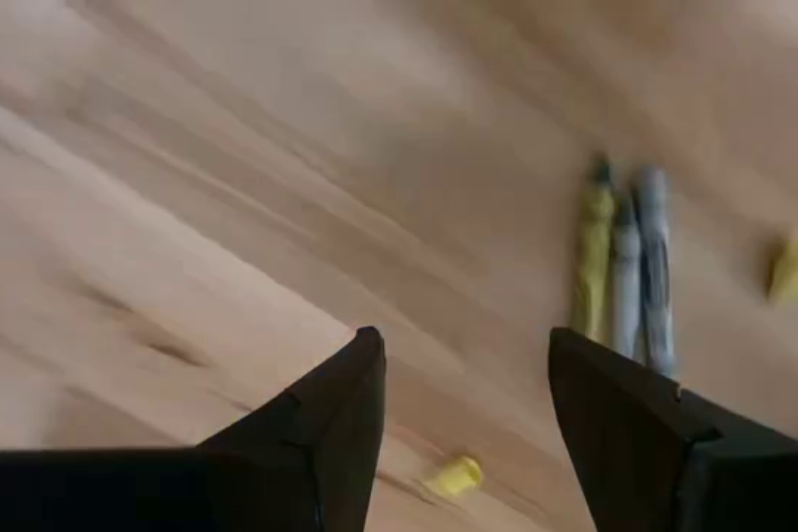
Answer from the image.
Would moving the yellow stub near 795,271 a bit to the left, as the camera sees it, bring it sideways closer to the grey crayon near 650,186?
A. no
B. yes
B

Measuring horizontal pixel position from the image's left edge, is the yellow stub near 795,271 farther from that edge than the grey crayon near 650,186?
A. yes
B. no
A

